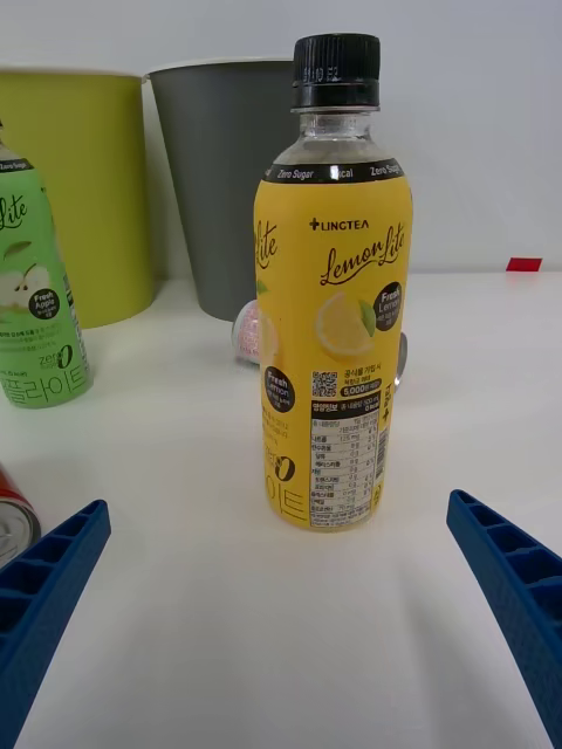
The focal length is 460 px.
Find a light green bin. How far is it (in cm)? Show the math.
Pixel: (82, 189)
Endpoints: (67, 71), (91, 326)
Span in the image = √((91 - 67)² + (326 - 71)²) = 256 px
Real span ≈ 22.7 cm
Depth = focal length × real span / span in the image = 460 × 22.7 / 256 = 40.8 cm
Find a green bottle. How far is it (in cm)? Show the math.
Pixel: (35, 316)
Endpoints: (45, 187), (45, 407)
Span in the image = 407 - 187 = 220 px
Real span ≈ 15.5 cm
Depth = focal length × real span / span in the image = 460 × 15.5 / 220 = 32.4 cm
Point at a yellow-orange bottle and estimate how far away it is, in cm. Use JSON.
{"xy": [334, 338], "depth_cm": 17.7}
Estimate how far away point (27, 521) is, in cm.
21.6
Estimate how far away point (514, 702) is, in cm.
16.2
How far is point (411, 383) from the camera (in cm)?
36.5
